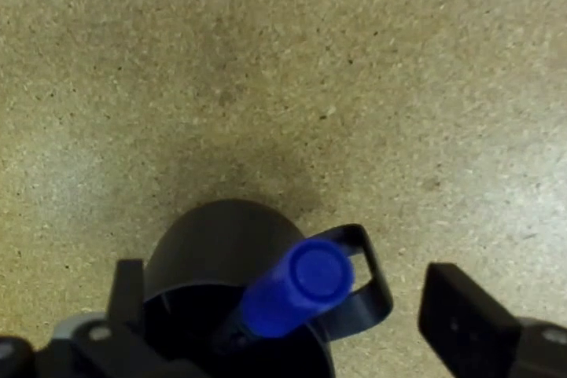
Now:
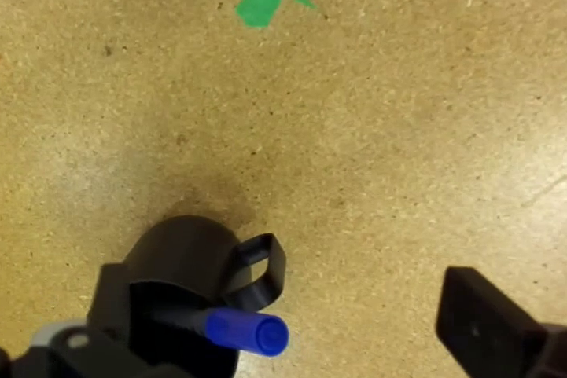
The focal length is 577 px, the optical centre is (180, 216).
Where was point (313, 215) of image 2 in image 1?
[398, 200]
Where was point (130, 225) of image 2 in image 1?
[151, 214]
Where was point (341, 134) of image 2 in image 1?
[445, 90]
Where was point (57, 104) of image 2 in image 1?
[58, 51]
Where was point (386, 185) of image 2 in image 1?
[501, 159]
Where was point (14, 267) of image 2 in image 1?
out of view
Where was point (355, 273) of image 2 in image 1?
hidden
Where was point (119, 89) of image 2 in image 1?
[143, 30]
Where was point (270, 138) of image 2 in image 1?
[348, 96]
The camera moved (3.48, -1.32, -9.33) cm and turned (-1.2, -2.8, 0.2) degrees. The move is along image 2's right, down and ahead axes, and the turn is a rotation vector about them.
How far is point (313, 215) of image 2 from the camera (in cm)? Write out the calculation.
In image 1: (398, 200)
Lens distortion: small
With the camera's turn undone = (398, 200) rotated by (1.2, 2.8, -0.2) degrees = (431, 187)
Shift in x = 431 - 313 = 118 px
Pixels from centre = 431 - 180 = 251 px
Depth = (focal length * move right - pixels from centre * move ahead) / shift = (577 * 3.48 - 251 * (-9.33)) / 118 = (2007.96 - (-2341.83)) / 118 = 4349.79 / 118 = 36.9 cm
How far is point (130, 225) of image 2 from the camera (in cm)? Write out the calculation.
In image 1: (151, 214)
Lens distortion: small
With the camera's turn undone = (151, 214) rotated by (1.2, 2.8, -0.2) degrees = (179, 202)
Shift in x = 179 - 130 = 49 px
Pixels from centre = 179 - 180 = -1 px
Depth = (focal length * move right - pixels from centre * move ahead) / shift = (577 * 3.48 - (-1) * (-9.33)) / 49 = (2007.96 - 9.33) / 49 = 1998.63 / 49 = 40.8 cm
